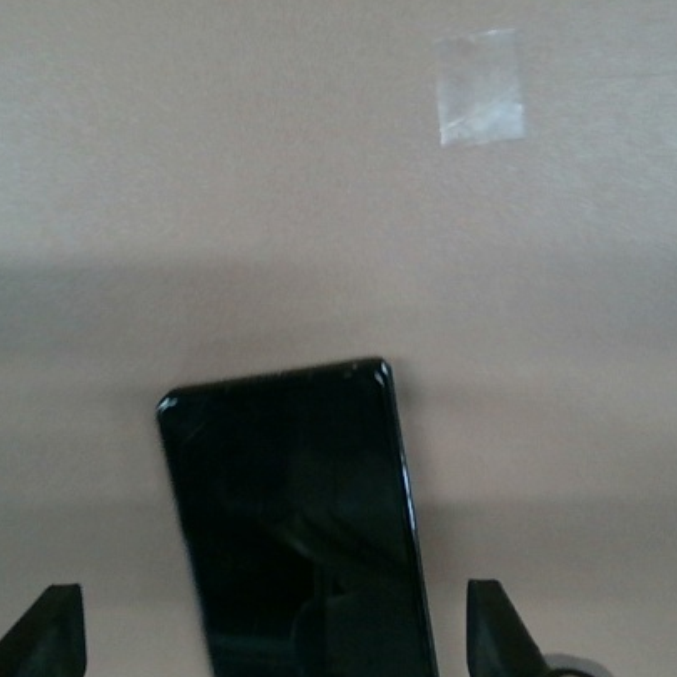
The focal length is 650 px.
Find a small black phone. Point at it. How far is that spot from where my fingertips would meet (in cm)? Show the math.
Where the fingertips would meet: at (278, 594), depth ~ 16.4 cm
Small black phone: at (286, 460), depth ~ 19.1 cm
Ahead = object depth - fingertip depth = 19.1 - 16.4 = 2.7 cm
Right of the fingertips ~ 0.1 cm
Down from the fingertips ~ -3.0 cm
Distance = sqrt(ahead**2 + right**2 + down**2) = sqrt(2.7**2 + 0.1**2 + (-3.0)**2) = 4.0 cm
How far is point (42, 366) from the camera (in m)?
0.197
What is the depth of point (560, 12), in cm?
17.4
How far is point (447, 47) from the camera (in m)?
0.177
